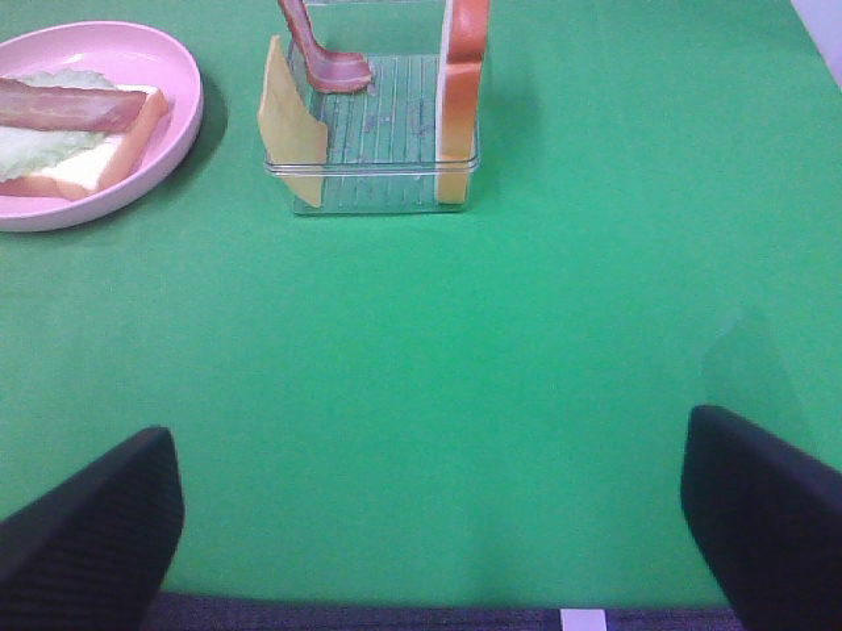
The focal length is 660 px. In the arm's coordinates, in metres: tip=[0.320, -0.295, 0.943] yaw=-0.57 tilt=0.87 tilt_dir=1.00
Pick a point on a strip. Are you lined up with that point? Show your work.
Strip: pixel (30, 108)
Going straight down, the gripper lands at: (408, 582)
Gap right in the image ≈ -0.251 m
Gap up in the image ≈ 0.290 m
Image right, in the arm's axes = (cos(yaw), sin(yaw)) = (cos(-0.57), sin(-0.57)) = (0.842, -0.540)
Image up, in the arm's axes = (-sin(yaw), cos(yaw)) = (0.540, 0.842)
Move = gap right × image right + gap up × image up = -0.251 × (0.842, -0.540) + 0.290 × (0.540, 0.842) = (-0.055, 0.380) m
New position = tip + move = (0.320, -0.295) + (-0.055, 0.380) = (0.265, 0.085) m
Distance to move = √((-0.055)² + 0.380²) = 0.384 m
Lined up (within 0.02 m)? 0.384 ≥ 0.02, so no
